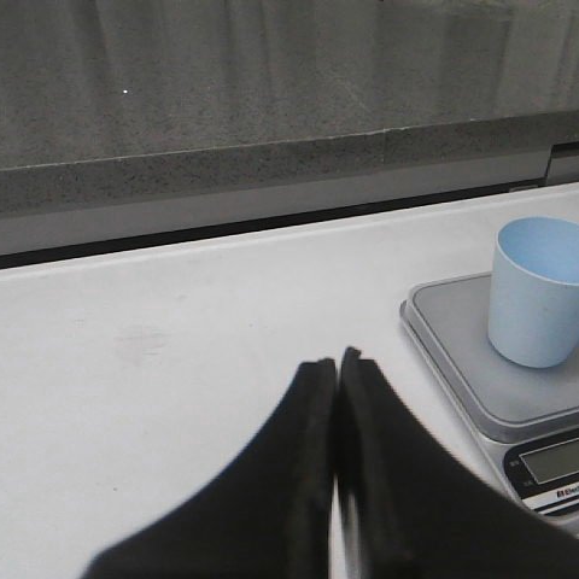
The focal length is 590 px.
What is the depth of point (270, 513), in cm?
6.5
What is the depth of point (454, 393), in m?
0.410
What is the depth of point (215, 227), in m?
0.594
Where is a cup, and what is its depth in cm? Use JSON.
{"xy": [556, 268], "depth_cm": 41.8}
